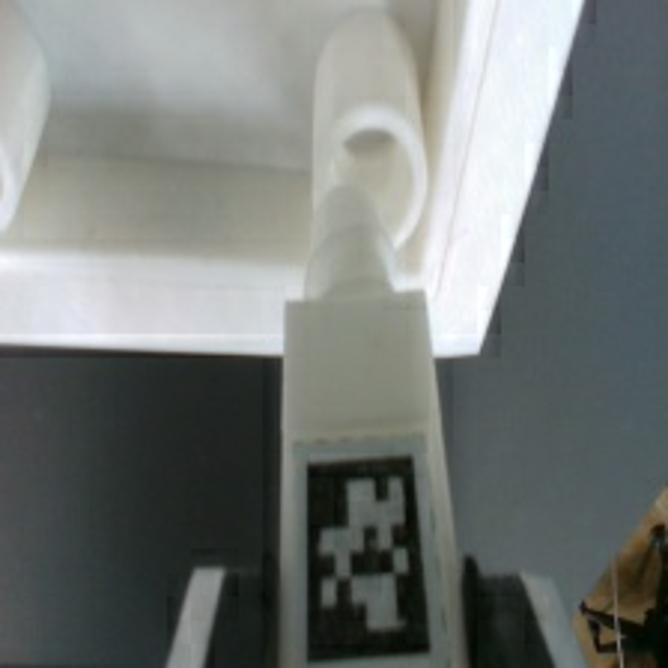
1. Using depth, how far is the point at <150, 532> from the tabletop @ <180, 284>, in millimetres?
170
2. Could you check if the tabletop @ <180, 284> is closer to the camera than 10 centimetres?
no
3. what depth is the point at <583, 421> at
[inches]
9.7
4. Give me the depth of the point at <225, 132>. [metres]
0.155
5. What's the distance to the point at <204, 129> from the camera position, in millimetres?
154
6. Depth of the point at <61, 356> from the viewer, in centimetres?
21.1
